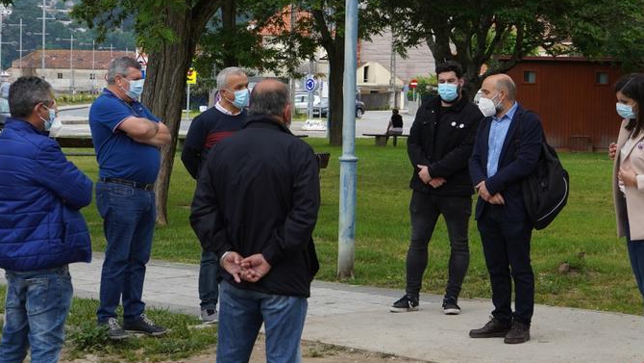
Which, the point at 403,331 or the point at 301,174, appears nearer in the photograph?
the point at 301,174

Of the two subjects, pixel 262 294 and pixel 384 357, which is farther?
pixel 384 357

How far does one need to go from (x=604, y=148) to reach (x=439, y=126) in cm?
3900

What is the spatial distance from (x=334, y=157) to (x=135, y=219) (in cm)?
2493

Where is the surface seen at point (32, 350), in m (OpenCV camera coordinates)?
(-1.40, 0.81, 6.19)

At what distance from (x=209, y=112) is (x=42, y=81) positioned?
2.65 metres

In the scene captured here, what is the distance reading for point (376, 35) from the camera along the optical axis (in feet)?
126

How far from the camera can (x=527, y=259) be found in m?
8.61

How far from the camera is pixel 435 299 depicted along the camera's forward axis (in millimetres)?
10743

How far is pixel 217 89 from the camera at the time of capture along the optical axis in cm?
910

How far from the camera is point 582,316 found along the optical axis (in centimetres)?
982

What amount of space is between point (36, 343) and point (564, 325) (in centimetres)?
450

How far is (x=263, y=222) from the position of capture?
5.58m

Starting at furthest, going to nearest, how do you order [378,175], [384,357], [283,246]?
[378,175] → [384,357] → [283,246]

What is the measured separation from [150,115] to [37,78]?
2.47m

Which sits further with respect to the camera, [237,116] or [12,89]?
[237,116]

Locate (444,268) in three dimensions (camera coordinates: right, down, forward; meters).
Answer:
(1.23, 0.87, 12.89)

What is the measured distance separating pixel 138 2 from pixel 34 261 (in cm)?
978

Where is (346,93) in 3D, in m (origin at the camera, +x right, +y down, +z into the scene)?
(0.23, -0.84, 12.26)

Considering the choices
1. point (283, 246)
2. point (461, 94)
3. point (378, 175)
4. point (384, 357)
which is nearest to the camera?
point (283, 246)

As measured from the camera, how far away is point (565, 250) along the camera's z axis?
47.6ft

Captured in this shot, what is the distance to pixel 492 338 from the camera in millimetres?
8869

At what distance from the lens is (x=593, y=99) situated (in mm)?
47973
